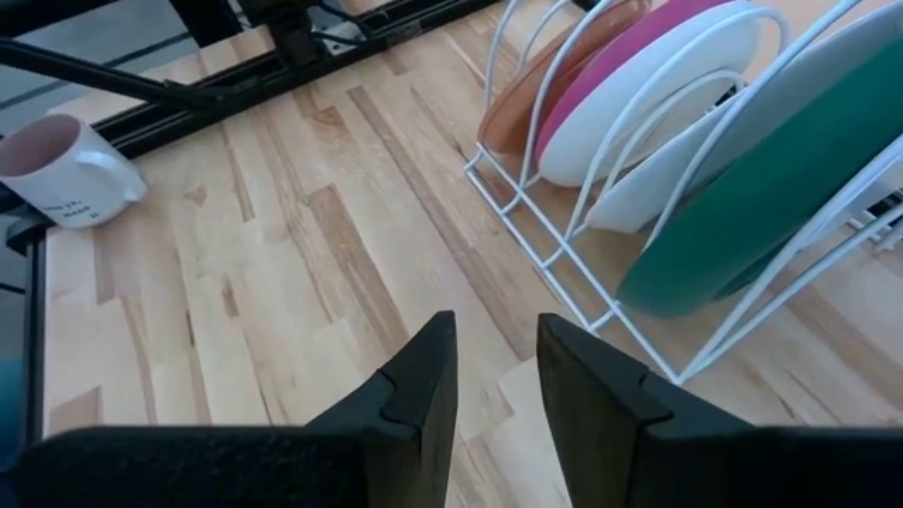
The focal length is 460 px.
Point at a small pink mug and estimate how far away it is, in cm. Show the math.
Pixel: (64, 168)
Opposite edges: (36, 209), (100, 136)
Apparent size = sqrt((100 - 36)^2 + (209 - 136)^2) = 97 px
Actual size: about 10.1 cm
Distance from the camera = focal length * actual size / apparent size = 460 * 10.1 / 97 = 47.9 cm
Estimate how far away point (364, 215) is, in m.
0.482
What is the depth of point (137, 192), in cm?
51.4
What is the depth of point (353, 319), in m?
0.417
